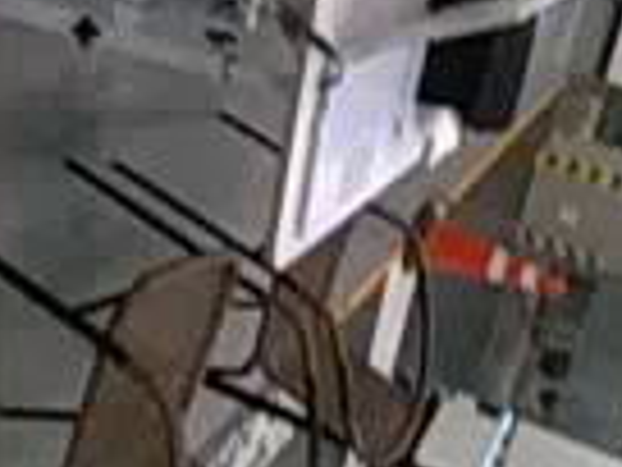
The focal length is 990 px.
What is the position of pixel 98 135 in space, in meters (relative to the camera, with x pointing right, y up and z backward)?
(-0.464, 0.216, -2.179)

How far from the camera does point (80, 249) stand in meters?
2.24

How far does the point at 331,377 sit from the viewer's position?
218.7 cm

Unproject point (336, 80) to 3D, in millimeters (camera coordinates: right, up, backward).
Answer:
(30, 181, -1165)

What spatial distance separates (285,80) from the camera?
1.28 m

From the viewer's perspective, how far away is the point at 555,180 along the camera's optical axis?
27.014 feet

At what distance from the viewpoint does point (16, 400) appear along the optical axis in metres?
2.19

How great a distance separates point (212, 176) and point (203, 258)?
3.475ft

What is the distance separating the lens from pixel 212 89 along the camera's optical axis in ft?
8.50

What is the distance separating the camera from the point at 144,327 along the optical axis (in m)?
1.61

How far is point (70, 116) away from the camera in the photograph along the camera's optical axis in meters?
2.06

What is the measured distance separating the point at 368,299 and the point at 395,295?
492mm

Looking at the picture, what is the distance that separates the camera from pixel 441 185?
18.714ft

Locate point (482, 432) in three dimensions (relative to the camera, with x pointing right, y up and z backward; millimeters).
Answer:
(1040, -1204, -5986)
